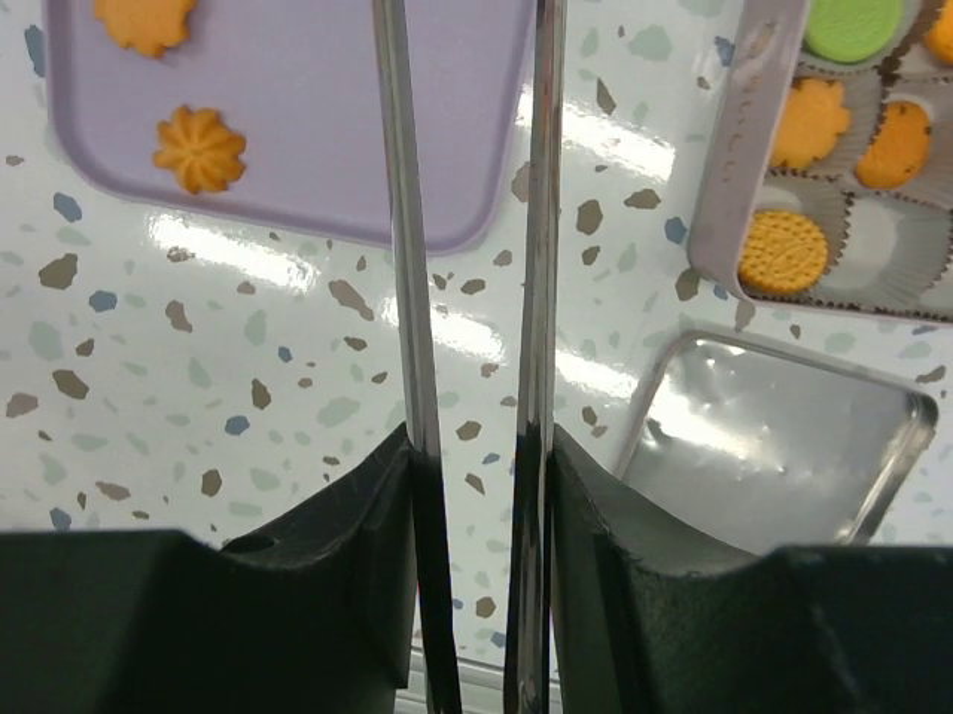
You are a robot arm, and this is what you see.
Determine how far the end effector tips are from the smooth lilac tray at (289, 70).
[A] 13.1 centimeters
[B] 23.4 centimeters
[C] 41.7 centimeters
[D] 74.3 centimeters
Answer:
[B]
